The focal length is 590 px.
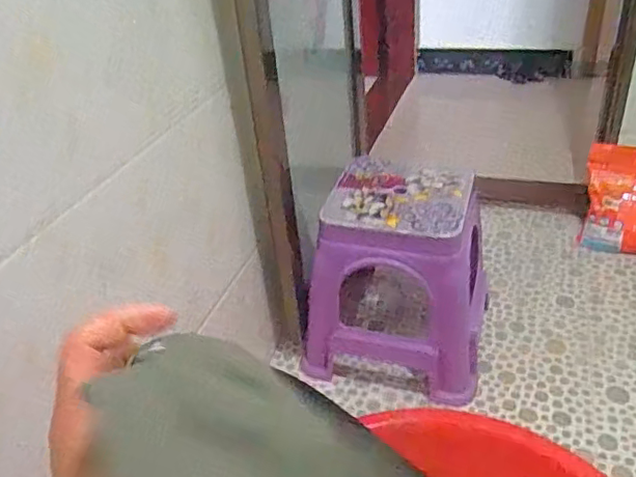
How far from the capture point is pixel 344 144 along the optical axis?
1.347m

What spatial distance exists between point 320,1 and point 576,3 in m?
1.304

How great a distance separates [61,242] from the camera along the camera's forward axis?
2.026 ft

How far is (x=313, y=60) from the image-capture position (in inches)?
42.93

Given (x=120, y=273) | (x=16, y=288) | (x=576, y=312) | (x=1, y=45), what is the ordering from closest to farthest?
(x=1, y=45), (x=16, y=288), (x=120, y=273), (x=576, y=312)

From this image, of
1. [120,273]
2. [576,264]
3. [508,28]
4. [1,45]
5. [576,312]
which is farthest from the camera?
[508,28]

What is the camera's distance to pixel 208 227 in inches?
34.34

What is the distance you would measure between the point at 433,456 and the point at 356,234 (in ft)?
1.171

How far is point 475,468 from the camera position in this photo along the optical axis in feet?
2.620

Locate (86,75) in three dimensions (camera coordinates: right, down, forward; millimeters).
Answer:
(-241, -171, 619)

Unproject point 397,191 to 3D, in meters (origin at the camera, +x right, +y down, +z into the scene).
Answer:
(0.139, -0.082, 1.015)

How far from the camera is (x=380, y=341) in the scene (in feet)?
3.713

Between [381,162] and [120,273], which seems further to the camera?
[381,162]

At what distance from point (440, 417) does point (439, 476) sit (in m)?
0.081

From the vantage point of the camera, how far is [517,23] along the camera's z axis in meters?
2.110

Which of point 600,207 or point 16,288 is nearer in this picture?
point 16,288

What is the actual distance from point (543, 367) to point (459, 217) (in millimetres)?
375

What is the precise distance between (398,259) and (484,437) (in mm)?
315

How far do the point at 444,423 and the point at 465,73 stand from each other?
5.670ft

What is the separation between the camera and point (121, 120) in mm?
681

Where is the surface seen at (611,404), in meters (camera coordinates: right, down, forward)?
(0.512, 0.290, 1.004)

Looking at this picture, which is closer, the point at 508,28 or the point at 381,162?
the point at 381,162

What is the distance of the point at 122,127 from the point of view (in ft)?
2.243
